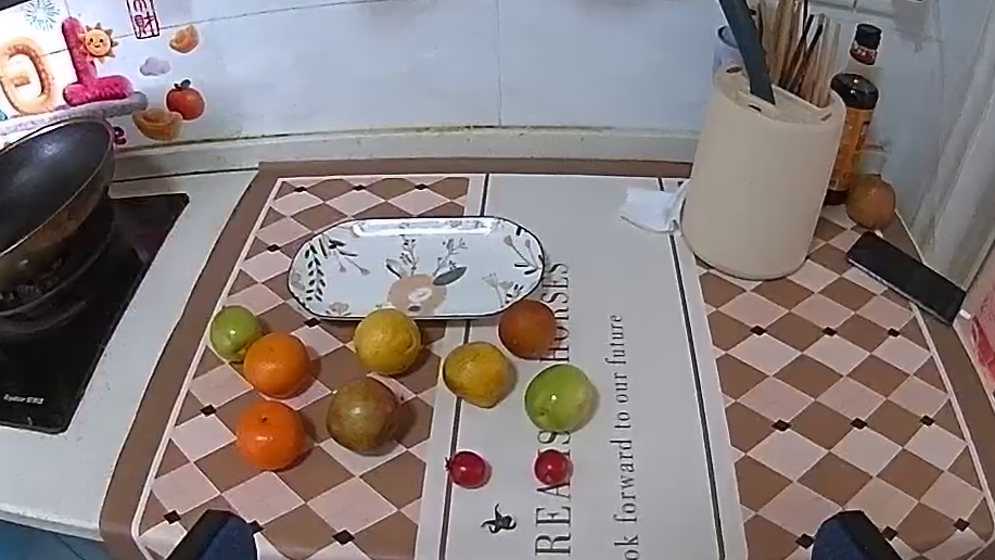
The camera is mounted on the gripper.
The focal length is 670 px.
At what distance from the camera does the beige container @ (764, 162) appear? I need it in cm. It's 62.7 centimetres away.
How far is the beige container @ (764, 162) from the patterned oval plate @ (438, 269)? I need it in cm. Around 36.3 centimetres, point to point.
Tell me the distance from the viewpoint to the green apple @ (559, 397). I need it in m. I'd say 0.570 metres.
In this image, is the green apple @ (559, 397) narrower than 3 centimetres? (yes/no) no
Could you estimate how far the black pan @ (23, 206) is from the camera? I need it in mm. That's 724 millimetres.
